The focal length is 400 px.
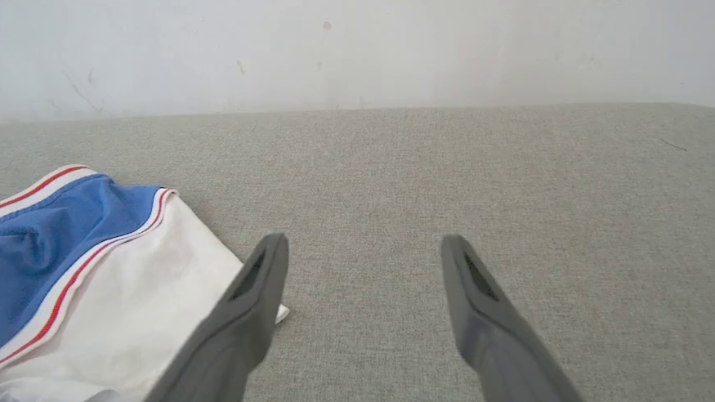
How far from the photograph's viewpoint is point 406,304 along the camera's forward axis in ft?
0.753

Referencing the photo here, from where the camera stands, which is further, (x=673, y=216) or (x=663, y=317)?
(x=673, y=216)

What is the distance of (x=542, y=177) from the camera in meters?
0.306

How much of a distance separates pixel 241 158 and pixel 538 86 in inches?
15.03

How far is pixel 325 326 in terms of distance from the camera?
223mm

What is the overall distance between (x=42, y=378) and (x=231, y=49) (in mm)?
428

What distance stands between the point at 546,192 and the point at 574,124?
11.6 cm

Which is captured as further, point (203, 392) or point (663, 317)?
point (663, 317)

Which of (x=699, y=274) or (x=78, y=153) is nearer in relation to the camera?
(x=699, y=274)

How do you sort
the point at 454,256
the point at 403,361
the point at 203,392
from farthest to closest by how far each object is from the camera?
the point at 403,361 > the point at 454,256 > the point at 203,392

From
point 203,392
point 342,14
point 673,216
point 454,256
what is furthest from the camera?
point 342,14

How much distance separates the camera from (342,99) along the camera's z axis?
1.810 ft

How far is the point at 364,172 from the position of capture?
32.3 centimetres

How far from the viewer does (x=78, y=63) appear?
21.97 inches

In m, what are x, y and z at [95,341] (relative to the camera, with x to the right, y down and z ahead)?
(-0.147, 0.078, 0.226)

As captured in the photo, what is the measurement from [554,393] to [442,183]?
0.813 feet

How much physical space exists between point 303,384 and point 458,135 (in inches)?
9.89

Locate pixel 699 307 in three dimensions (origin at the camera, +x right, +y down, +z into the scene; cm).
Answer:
(19.0, 6.0, 21.8)

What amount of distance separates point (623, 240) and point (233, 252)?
253 millimetres

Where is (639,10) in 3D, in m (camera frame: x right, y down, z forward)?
(0.311, -0.211, 0.429)

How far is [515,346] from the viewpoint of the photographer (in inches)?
2.96

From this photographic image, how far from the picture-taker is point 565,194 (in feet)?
0.951

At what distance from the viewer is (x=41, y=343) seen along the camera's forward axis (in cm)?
21.8
